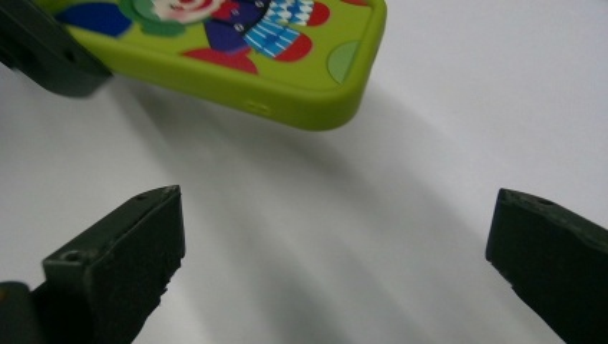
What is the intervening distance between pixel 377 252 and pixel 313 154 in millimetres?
62

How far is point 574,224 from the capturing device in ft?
0.223

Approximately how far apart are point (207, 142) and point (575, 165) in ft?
0.655

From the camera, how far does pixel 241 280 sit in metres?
0.136

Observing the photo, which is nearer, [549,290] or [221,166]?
[549,290]

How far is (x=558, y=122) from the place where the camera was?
0.180 meters

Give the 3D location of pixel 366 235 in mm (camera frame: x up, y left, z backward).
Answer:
(-30, -29, -145)

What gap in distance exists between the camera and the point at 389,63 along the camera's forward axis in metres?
0.210

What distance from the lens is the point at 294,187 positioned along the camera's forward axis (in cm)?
16.0

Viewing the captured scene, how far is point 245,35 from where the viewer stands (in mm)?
106

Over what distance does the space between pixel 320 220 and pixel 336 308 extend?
4.0 cm

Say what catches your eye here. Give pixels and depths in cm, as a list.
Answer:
- case (287, 65): 9.9 cm

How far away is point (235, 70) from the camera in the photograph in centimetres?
9.6

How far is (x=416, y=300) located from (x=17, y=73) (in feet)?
0.918

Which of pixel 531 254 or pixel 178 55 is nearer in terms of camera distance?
pixel 531 254

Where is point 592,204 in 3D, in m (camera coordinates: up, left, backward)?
(-0.016, -0.142, -0.152)

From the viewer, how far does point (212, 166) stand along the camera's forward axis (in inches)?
6.58

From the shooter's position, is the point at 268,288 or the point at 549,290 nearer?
the point at 549,290
